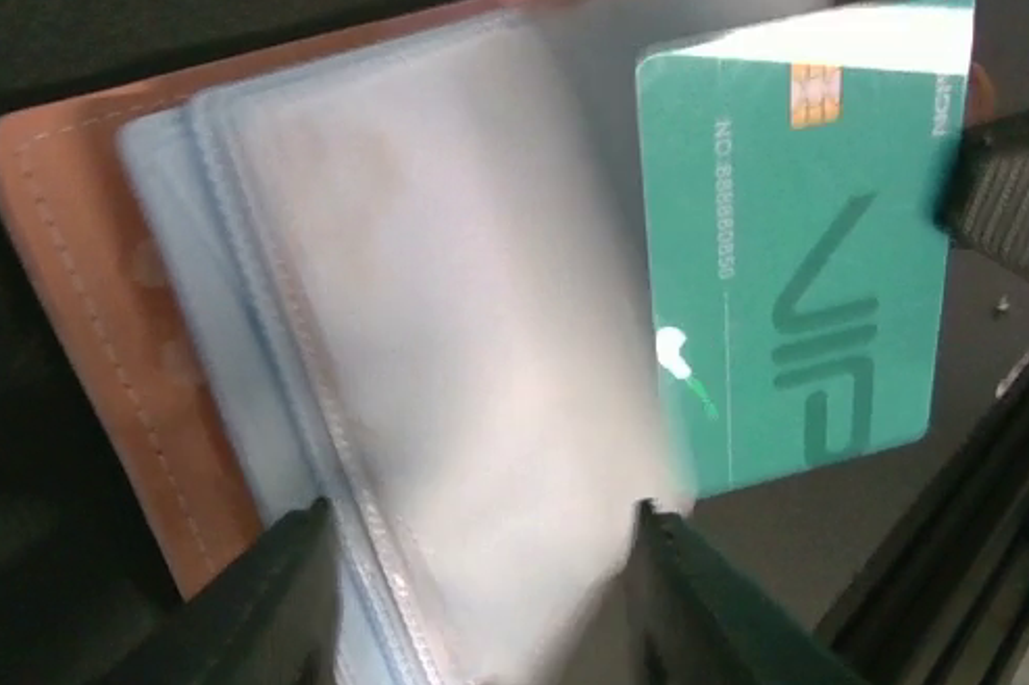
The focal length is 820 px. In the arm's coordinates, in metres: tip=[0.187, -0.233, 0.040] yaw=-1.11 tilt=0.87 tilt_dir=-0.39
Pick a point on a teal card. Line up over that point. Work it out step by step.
Teal card: at (798, 138)
Where the gripper would land: (388, 524)
Gap right in the image ≈ 0.057 m
Gap up in the image ≈ 0.057 m
Image right, in the arm's axes = (cos(yaw), sin(yaw)) = (cos(-1.11), sin(-1.11)) = (0.445, -0.896)
Image up, in the arm's axes = (-sin(yaw), cos(yaw)) = (0.896, 0.445)
Move = gap right × image right + gap up × image up = 0.057 × (0.445, -0.896) + 0.057 × (0.896, 0.445) = (0.076, -0.026) m
New position = tip + move = (0.187, -0.233) + (0.076, -0.026) = (0.263, -0.259) m
Length of the move = √(0.076² + (-0.026)²) = 0.080 m
Lined up before the move (within 0.02 m)? 0.080 ≥ 0.02, so no
